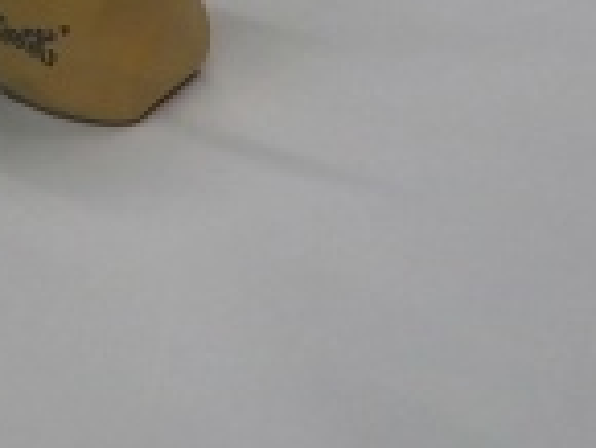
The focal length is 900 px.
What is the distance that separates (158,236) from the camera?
0.844 ft

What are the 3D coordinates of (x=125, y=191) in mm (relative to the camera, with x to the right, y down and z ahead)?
(-54, -10, 274)

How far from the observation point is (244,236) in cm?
25.8

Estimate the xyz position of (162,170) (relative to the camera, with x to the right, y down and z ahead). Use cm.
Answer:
(-4.3, -1.7, 28.1)

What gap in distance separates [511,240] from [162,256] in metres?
0.096

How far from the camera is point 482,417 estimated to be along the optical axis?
8.33 inches

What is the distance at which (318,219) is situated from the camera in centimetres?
26.3

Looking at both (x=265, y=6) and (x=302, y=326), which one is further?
(x=265, y=6)

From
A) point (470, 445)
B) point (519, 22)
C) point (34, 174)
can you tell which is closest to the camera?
point (470, 445)

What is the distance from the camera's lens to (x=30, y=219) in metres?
0.262

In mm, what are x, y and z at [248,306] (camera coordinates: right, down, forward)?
(-14, 21, 237)

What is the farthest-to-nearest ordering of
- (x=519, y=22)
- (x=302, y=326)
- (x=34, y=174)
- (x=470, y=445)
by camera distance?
(x=519, y=22) > (x=34, y=174) > (x=302, y=326) > (x=470, y=445)

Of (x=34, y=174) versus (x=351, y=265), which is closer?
(x=351, y=265)

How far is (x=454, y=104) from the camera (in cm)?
30.9

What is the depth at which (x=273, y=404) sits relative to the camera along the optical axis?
0.697ft

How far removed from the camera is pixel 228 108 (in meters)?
0.308

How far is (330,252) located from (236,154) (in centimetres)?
5.4

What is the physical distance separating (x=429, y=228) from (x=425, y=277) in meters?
0.020

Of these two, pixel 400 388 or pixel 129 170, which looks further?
pixel 129 170

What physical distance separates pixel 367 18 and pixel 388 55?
3.0 centimetres

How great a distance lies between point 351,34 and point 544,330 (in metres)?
0.155

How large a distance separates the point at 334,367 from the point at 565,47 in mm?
175

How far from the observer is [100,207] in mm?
267
